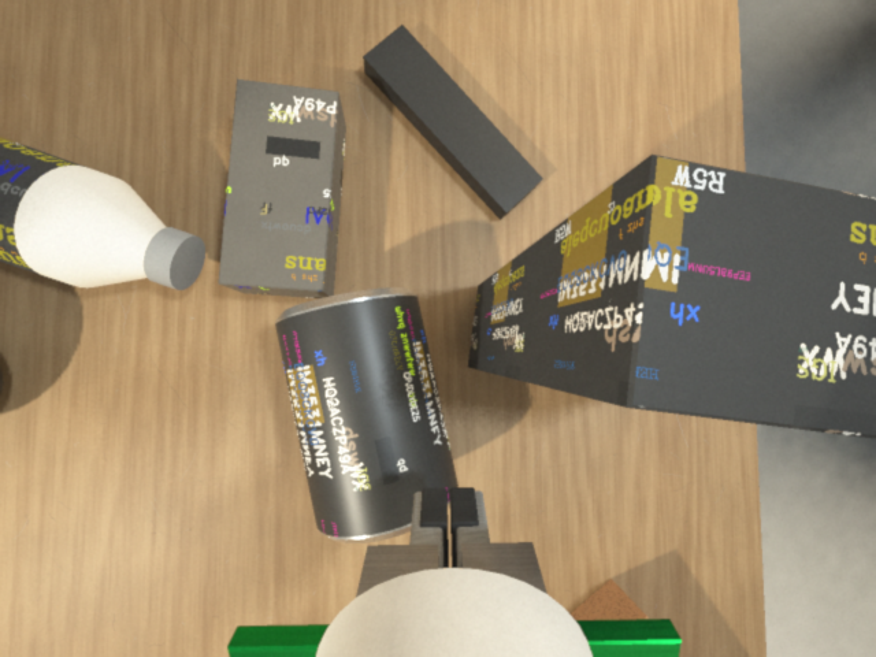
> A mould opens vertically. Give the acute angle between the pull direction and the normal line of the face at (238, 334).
0°.
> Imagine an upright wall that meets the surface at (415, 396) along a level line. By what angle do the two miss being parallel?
49°.
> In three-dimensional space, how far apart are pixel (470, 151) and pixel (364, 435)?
7.1 inches.
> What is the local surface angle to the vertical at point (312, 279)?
90°.
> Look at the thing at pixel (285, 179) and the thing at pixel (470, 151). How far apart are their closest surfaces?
1.3 inches.
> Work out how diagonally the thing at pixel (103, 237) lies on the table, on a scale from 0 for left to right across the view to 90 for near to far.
19°.
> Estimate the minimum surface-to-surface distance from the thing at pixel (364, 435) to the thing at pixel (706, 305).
1.0 inches.
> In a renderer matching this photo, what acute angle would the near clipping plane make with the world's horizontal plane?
7°.
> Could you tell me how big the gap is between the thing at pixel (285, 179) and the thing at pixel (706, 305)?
3.5 inches.
